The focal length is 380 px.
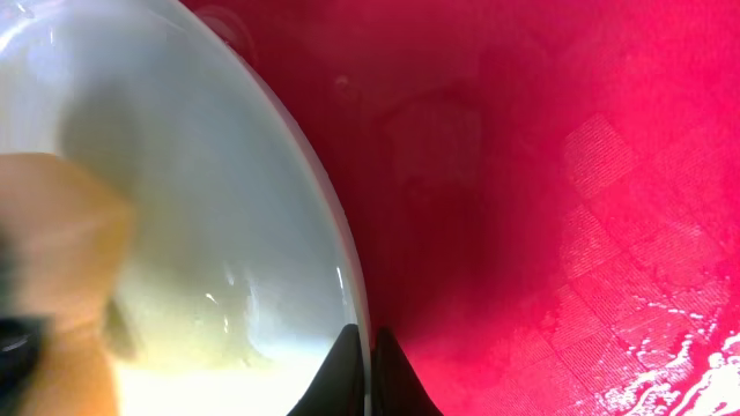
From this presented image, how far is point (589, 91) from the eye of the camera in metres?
0.074

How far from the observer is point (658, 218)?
0.075m

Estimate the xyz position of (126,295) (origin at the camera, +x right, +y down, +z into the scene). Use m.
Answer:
(-0.080, 0.030, 0.124)

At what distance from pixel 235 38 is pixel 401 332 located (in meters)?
0.089

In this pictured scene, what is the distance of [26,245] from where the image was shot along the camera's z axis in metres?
0.108

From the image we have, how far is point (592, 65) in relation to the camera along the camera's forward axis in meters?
0.073

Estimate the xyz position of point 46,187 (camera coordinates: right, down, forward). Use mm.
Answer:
(-98, -6, 114)

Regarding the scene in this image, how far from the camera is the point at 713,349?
0.078 m

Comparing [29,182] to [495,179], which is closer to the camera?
[495,179]

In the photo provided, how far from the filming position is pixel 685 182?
7.2 centimetres

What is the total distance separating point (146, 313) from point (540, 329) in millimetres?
121

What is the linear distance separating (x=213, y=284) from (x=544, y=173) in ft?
0.320

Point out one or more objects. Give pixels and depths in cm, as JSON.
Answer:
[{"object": "red tray floor", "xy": [555, 173], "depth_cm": 8.0}]

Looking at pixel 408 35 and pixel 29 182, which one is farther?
pixel 29 182

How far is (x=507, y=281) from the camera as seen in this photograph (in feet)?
0.292

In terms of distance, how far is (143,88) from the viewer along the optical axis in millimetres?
106

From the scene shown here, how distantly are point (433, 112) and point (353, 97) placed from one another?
0.020 m

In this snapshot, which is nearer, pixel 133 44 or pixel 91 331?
pixel 133 44
